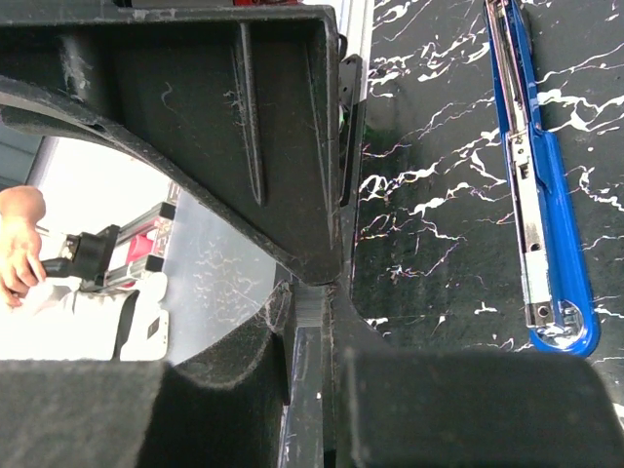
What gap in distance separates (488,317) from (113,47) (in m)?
0.26

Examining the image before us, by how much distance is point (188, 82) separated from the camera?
0.387 ft

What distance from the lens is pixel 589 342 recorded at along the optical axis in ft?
0.74

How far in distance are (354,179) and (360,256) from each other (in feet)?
0.30

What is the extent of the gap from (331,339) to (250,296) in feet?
1.46

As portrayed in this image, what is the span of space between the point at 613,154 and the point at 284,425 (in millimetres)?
268

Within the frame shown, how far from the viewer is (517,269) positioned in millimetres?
277

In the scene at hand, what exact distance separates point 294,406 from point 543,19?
354 millimetres

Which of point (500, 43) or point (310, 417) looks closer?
point (310, 417)

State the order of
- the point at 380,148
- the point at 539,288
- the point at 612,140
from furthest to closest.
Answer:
1. the point at 380,148
2. the point at 612,140
3. the point at 539,288

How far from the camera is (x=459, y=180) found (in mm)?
335

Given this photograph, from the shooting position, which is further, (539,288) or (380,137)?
(380,137)

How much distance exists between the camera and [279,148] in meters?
0.13

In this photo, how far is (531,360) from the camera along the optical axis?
0.03 meters

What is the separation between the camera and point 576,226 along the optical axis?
0.25 metres

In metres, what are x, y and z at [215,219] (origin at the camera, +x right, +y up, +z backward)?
(-0.151, 0.022, -0.679)

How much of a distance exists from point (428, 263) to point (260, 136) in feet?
0.80

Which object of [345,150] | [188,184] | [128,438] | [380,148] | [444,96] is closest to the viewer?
[128,438]

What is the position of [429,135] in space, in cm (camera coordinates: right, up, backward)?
(10.6, 8.9, -37.7)

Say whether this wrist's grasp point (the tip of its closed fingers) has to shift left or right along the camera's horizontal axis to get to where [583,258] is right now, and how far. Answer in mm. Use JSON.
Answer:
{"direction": "right", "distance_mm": 165}

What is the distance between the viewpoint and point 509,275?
0.28 metres

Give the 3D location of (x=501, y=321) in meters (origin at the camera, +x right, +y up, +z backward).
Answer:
(0.126, -0.058, -0.274)

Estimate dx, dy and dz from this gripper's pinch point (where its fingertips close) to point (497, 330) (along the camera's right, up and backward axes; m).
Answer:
(0.125, -0.045, -0.125)

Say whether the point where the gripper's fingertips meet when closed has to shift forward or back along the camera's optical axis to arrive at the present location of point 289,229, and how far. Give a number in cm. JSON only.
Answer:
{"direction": "back", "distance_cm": 1.8}

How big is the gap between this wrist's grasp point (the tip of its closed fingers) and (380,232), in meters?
0.25

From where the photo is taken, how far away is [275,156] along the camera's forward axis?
127 mm

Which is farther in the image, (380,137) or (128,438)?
(380,137)
